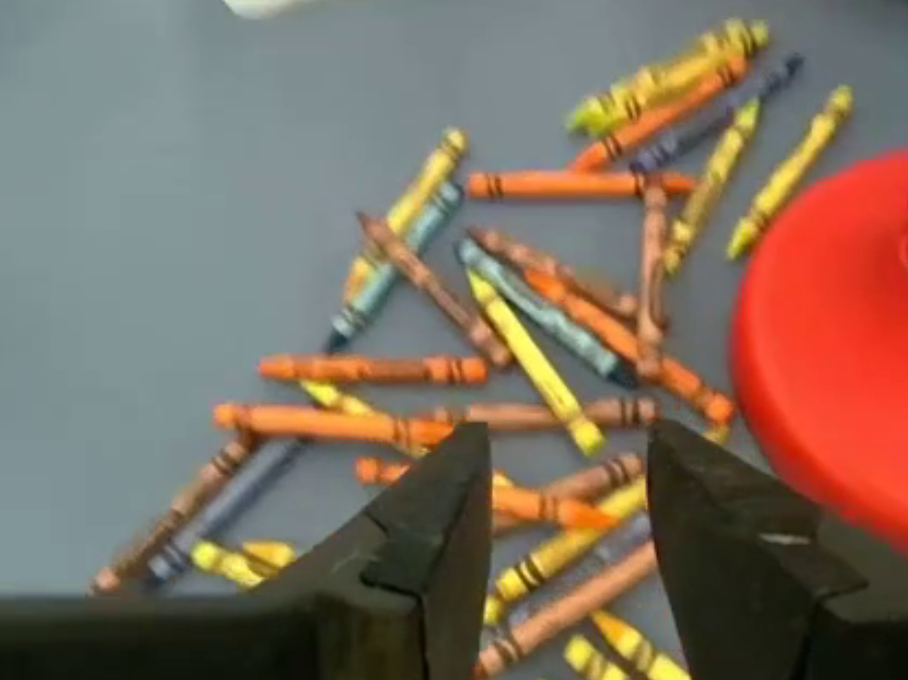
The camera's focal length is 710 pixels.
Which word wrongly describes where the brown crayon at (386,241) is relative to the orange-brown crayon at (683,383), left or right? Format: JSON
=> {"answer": "right"}
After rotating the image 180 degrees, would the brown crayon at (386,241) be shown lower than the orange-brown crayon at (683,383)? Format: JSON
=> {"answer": "yes"}
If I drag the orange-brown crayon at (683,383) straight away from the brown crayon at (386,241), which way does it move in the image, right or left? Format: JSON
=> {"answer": "right"}
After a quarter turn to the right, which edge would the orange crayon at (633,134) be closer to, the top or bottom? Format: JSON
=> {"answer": "bottom"}
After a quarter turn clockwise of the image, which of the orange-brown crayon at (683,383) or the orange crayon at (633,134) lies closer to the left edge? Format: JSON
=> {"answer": "the orange-brown crayon"}
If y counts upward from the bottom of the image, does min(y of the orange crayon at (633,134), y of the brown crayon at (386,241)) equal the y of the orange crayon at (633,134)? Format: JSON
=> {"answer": "no"}
